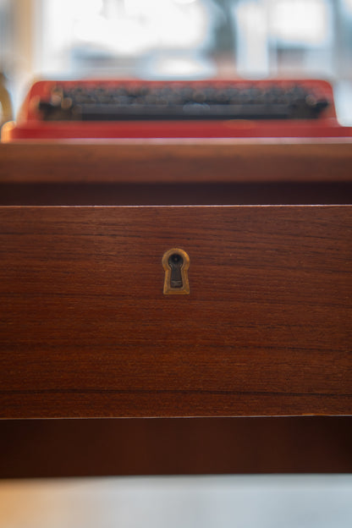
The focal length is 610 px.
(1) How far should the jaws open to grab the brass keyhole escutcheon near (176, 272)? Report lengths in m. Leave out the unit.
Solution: 0.014
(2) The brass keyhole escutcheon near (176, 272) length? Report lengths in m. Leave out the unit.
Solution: 0.030
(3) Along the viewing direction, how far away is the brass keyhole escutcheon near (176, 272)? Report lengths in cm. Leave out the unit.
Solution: 40.1
